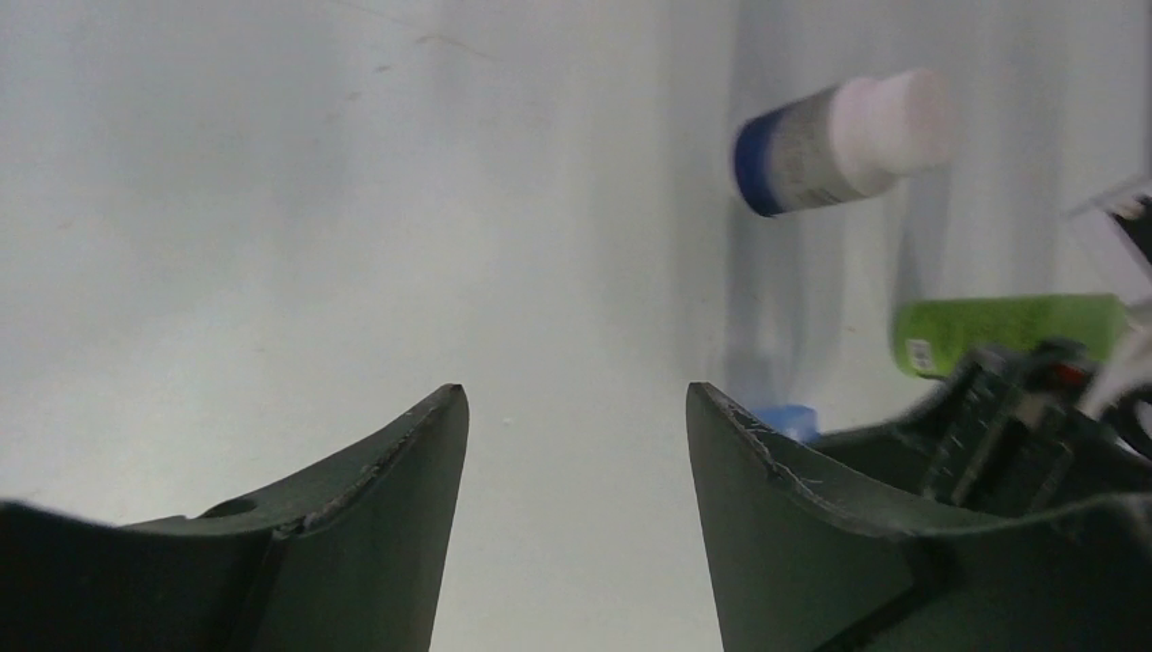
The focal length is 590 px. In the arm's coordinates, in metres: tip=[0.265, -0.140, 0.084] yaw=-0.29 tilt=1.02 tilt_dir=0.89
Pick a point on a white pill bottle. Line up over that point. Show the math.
White pill bottle: pixel (826, 150)
Spot straight below the gripper: (464, 386)
Offset right in the picture ≈ 0.134 m
Offset up in the picture ≈ 0.095 m
Picture right, in the arm's axes = (cos(yaw), sin(yaw)) = (cos(-0.29), sin(-0.29)) = (0.958, -0.286)
Picture up, in the arm's axes = (-sin(yaw), cos(yaw)) = (0.286, 0.958)
Move = offset right * picture right + offset up * picture up = 0.134 * (0.958, -0.286) + 0.095 * (0.286, 0.958) = (0.156, 0.053) m
New position = tip + move = (0.265, -0.140) + (0.156, 0.053) = (0.421, -0.087) m
Distance to move = sqrt(0.156^2 + 0.053^2) = 0.165 m
Lined up before moving (within 0.02 m)? 0.165 >= 0.02, so no
